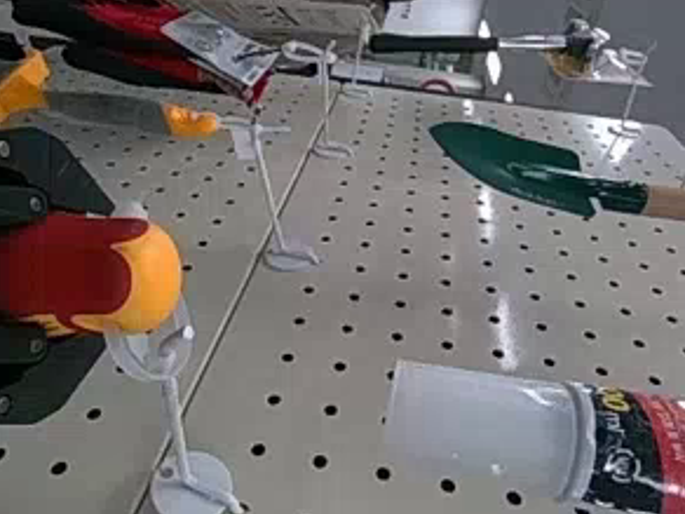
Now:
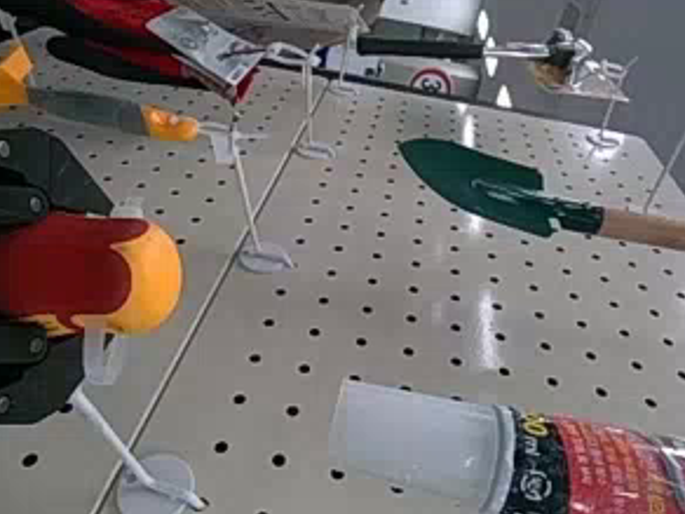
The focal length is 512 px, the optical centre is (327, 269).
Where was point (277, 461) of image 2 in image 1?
[319, 462]
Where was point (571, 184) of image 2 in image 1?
[597, 173]
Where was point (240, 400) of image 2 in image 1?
[275, 400]
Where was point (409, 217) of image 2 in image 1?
[434, 211]
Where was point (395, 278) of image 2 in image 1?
[426, 272]
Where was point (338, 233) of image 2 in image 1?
[364, 229]
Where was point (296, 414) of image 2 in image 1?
[335, 413]
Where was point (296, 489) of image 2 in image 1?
[341, 491]
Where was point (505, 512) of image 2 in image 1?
[587, 498]
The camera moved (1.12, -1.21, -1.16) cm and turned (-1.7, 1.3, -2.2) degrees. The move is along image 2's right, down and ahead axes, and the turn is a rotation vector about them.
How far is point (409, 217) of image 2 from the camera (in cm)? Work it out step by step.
In image 1: (434, 211)
Lens distortion: small
With the camera's turn undone = (434, 211) rotated by (1.7, -1.3, 2.2) degrees = (425, 200)
Disparity in y = 200 - 217 = -17 px
Pixels from centre = 200 - 269 = -69 px
Depth = (focal length · move down - pixels from centre · move ahead) / disparity = (512 · (-1.21) - (-69) · (-1.16)) / (-17) = (-619.52 - 80.04) / (-17) = -699.56 / (-17) = 41.2 cm
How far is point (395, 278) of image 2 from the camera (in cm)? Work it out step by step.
In image 1: (426, 272)
Lens distortion: small
With the camera's turn undone = (426, 272) rotated by (1.7, -1.3, 2.2) degrees = (414, 260)
Disparity in x = 414 - 395 = 19 px
Pixels from centre = 414 - 327 = 87 px
Depth = (focal length · move right - pixels from centre · move ahead) / disparity = (512 · 1.12 - 87 · (-1.16)) / 19 = (573.44 - (-100.92)) / 19 = 674.36 / 19 = 35.5 cm
